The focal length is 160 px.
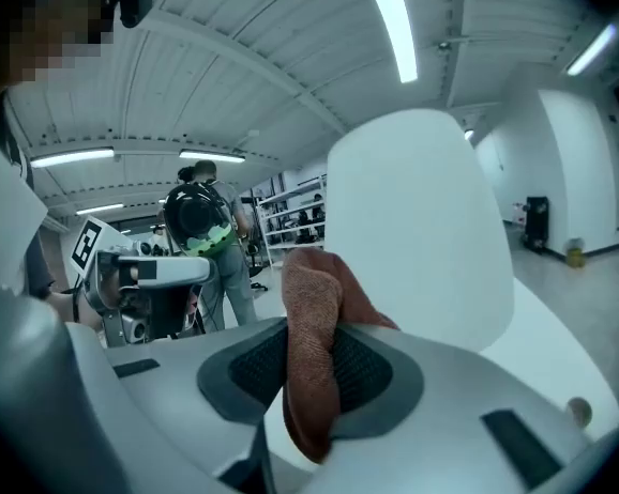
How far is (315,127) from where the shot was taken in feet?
9.019

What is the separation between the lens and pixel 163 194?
3.568 metres

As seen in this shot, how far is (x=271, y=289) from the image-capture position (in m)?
3.027

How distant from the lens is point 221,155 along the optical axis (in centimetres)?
233.2

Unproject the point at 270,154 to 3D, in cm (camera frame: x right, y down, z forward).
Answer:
(-96.4, -225.9, 355.5)

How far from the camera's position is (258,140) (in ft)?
9.275

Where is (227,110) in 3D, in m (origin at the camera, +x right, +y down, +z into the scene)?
(-1.205, -1.972, 1.761)

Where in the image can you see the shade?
(423, 217)

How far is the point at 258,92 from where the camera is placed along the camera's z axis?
1.575 m

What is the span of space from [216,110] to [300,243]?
3.014m

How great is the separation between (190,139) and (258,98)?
143.9 cm

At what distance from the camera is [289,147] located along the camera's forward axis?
3384 mm

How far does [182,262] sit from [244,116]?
9.560ft

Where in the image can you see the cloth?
(314,291)

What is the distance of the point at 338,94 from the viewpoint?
72.88 inches
